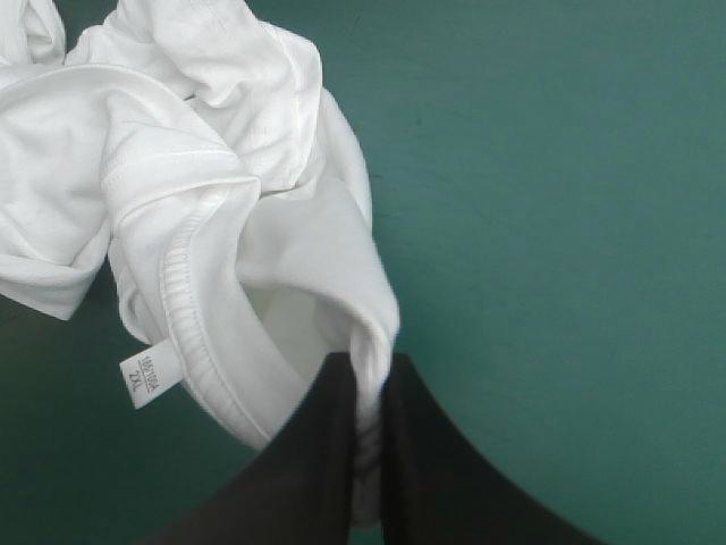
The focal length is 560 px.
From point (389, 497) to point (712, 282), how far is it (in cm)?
26.8

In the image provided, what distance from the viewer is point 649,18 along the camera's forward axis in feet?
0.988

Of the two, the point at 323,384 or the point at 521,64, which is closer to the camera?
the point at 323,384

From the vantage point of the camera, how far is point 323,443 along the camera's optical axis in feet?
0.272

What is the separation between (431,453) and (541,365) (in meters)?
0.227

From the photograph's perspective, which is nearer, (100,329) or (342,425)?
(342,425)

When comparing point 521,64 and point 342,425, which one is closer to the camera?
point 342,425

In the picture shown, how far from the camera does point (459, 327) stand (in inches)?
11.53

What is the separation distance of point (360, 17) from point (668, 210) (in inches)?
7.58

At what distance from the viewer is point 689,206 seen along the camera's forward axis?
11.55 inches

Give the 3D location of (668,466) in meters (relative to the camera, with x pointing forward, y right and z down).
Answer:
(0.284, 0.154, 0.110)

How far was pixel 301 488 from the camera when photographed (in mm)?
71

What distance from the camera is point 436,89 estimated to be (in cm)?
30.3

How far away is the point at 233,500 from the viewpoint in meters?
0.068

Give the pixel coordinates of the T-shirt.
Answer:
[228,149]

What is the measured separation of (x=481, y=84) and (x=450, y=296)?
11.5cm

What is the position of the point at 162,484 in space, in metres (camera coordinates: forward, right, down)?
(0.292, -0.103, 0.123)

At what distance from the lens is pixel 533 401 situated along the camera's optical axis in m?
0.289

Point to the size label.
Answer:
(142, 378)
